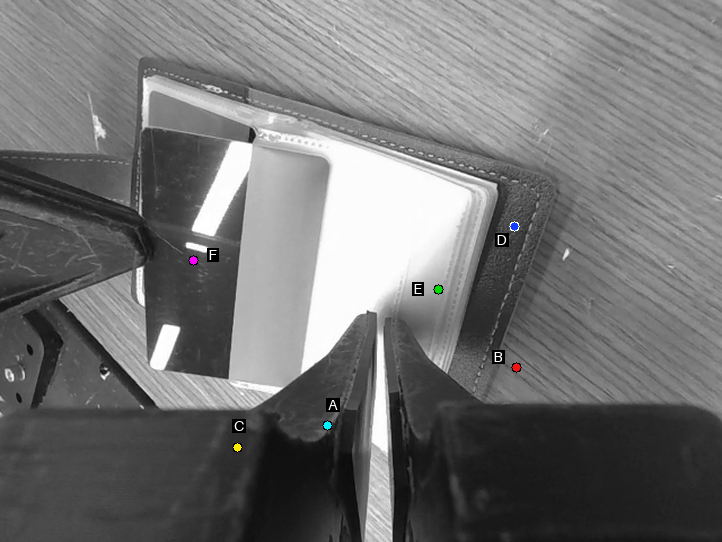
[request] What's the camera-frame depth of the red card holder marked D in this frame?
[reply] 5.1 in
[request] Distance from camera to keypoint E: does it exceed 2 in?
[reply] yes
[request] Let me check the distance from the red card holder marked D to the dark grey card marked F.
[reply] 3.9 in
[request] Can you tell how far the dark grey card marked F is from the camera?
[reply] 6.1 in
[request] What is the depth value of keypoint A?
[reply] 2.7 in
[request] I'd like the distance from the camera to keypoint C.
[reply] 1.3 in
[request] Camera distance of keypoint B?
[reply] 5.6 in
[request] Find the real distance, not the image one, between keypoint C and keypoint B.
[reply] 4.8 in
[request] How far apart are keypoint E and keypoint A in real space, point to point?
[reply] 3.1 in
